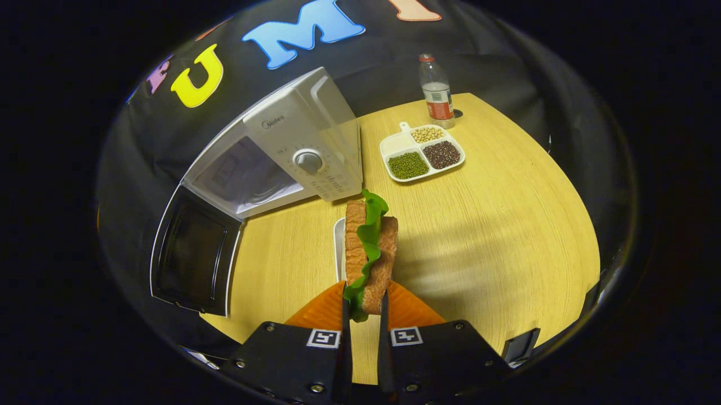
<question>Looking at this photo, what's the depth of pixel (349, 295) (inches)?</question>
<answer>It's about 4.4 inches away.</answer>
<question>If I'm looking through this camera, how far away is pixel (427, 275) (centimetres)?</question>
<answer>I'd say 22.7 centimetres.</answer>
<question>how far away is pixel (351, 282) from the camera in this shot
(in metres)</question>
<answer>0.116 metres from the camera.</answer>
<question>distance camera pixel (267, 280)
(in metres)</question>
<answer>Depth: 0.337 metres.</answer>
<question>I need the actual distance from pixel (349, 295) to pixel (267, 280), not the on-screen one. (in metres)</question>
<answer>Around 0.329 metres, point to point.</answer>
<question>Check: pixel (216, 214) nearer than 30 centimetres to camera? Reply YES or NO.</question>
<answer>NO</answer>
